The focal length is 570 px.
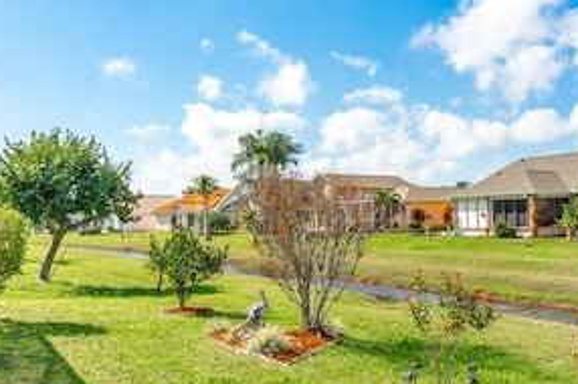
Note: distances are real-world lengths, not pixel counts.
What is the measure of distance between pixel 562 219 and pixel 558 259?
7.51 meters

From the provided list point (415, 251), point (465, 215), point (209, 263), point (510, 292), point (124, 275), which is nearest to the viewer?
point (209, 263)

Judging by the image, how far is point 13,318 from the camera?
1251 centimetres

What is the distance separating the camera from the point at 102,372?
793 centimetres

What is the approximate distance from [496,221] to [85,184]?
1012 inches

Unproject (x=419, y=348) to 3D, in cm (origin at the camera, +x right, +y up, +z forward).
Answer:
(213, -254, 899)

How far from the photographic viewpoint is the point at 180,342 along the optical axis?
31.9 feet

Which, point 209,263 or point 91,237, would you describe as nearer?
point 209,263

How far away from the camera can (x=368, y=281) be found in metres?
21.5

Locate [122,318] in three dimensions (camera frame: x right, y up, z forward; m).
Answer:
(-3.29, -2.59, 12.25)

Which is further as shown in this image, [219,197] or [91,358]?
[219,197]

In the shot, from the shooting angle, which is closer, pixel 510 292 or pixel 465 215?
pixel 510 292

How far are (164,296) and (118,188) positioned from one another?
4.66m

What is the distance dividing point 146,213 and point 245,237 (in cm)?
3594

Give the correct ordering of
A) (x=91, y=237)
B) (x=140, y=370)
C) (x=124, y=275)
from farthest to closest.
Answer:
(x=91, y=237)
(x=124, y=275)
(x=140, y=370)

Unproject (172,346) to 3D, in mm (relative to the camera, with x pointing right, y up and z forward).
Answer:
(-1773, -2466, 9415)

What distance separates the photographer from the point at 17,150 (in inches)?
754

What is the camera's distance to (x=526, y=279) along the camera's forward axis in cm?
1836

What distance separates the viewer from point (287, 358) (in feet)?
28.0

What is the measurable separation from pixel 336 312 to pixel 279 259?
297 centimetres

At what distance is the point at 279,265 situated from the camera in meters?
10.8

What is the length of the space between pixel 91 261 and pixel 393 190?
2857cm

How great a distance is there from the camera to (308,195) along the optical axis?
10472 mm
